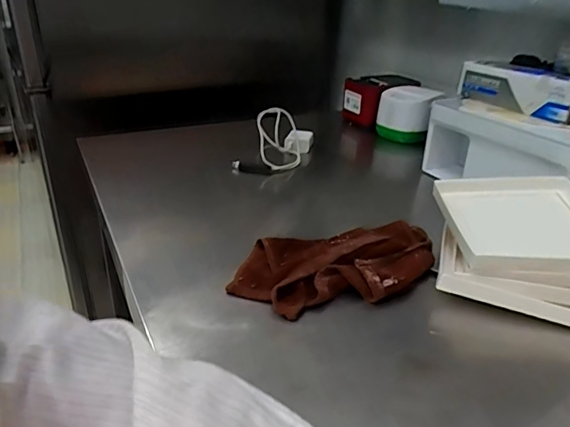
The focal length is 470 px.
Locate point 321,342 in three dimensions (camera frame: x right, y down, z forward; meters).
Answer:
(0.038, 0.134, 0.485)

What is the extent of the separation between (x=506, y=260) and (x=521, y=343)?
9.5cm

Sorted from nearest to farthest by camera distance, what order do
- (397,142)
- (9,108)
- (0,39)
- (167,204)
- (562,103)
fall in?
(562,103) < (397,142) < (167,204) < (0,39) < (9,108)

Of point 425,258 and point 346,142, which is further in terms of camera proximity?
point 346,142

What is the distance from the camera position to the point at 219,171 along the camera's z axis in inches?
50.34

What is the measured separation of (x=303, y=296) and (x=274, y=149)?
1.762ft

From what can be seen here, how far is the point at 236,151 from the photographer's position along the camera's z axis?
122.2cm

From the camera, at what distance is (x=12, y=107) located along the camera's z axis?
2506mm

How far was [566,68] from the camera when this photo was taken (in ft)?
2.522

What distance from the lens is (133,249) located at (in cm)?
144.3

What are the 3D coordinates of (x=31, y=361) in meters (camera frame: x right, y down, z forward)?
(-0.134, 0.078, 0.247)

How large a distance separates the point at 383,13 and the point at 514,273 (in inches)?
37.94

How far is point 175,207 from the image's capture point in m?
1.363

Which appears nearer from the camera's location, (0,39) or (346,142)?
(346,142)

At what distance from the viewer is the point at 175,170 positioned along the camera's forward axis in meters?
1.238

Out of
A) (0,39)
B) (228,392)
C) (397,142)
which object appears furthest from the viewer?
(0,39)

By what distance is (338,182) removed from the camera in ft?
4.174

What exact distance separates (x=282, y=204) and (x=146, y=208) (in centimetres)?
40.3

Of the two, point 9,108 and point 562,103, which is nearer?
point 562,103

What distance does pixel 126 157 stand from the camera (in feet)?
3.825

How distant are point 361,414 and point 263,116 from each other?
26.60 inches

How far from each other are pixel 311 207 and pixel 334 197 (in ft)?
0.341

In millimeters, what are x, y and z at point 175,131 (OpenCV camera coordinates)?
(-260, -194, 1108)
